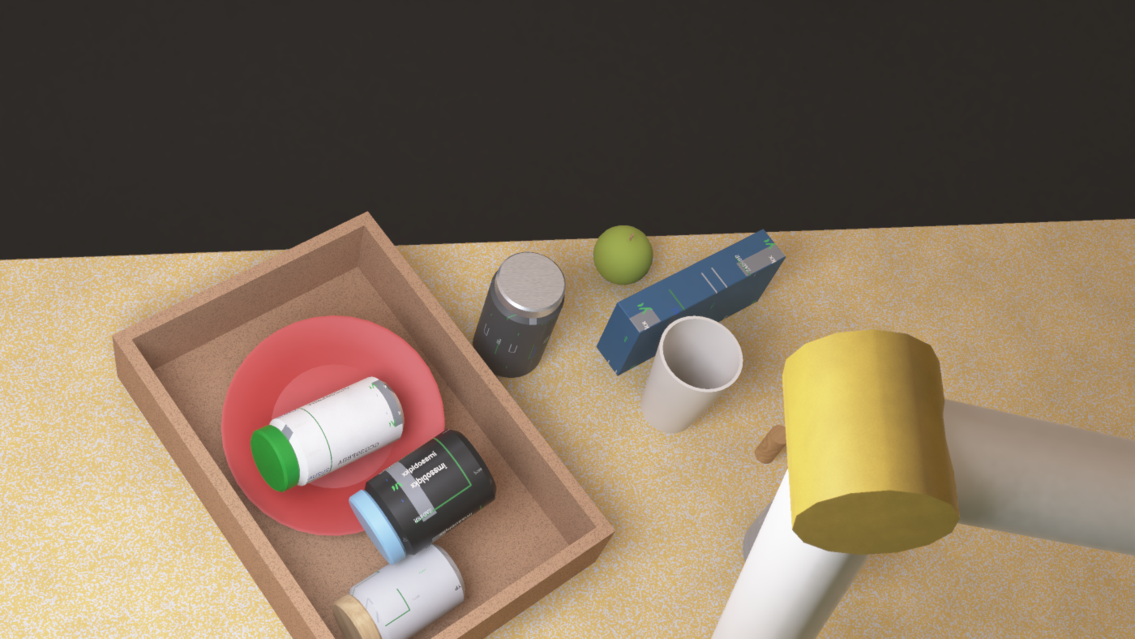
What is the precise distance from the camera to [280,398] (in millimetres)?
1208

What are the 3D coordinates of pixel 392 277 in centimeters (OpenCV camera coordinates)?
(-16.3, -3.9, 128.5)

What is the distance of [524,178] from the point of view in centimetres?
224.1

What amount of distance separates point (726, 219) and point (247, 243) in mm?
779

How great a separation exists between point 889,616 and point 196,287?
71.7 cm

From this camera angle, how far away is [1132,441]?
2.389 feet

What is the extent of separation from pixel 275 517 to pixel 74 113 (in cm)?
117.7

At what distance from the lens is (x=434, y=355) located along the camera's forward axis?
1290mm

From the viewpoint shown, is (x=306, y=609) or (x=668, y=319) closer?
(x=306, y=609)

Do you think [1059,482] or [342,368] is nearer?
[1059,482]

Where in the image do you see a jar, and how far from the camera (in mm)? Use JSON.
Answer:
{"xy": [520, 314], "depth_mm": 1220}

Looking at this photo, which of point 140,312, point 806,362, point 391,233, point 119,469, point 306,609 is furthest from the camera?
point 391,233

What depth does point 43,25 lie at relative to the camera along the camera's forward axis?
2189mm

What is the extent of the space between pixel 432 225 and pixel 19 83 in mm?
671

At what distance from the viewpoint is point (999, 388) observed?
143.9cm

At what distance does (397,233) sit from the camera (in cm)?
213.4

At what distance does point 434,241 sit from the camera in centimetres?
214.2

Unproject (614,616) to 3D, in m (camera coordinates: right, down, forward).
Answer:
(0.041, 0.263, 1.221)
